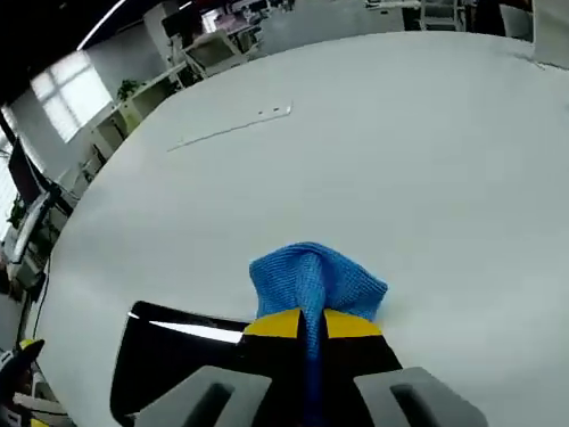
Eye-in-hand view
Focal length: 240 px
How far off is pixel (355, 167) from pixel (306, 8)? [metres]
0.975 metres
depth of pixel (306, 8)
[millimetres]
757 millimetres
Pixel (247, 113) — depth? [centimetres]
46.8 centimetres
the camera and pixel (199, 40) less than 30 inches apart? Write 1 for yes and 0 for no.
0
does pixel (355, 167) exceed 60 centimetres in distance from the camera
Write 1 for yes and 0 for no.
0
